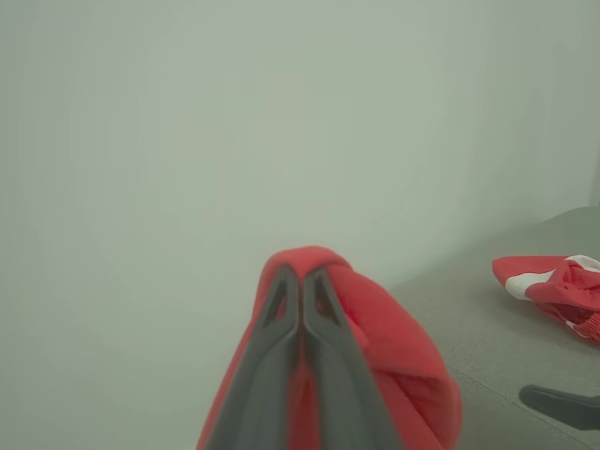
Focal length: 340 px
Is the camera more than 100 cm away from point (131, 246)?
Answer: no
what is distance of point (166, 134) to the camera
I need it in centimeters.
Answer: Maybe 49.8 cm.
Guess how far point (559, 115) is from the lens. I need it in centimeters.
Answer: It's 108.4 cm away.
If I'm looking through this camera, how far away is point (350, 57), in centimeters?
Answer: Around 62.6 cm.
